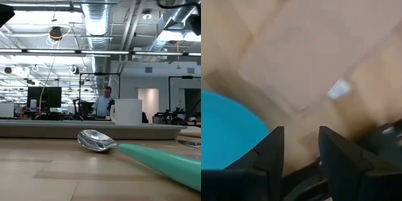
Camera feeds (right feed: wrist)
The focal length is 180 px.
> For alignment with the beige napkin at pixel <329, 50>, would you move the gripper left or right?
Right.
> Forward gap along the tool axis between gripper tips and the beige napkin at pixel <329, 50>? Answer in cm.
~13.6 cm.
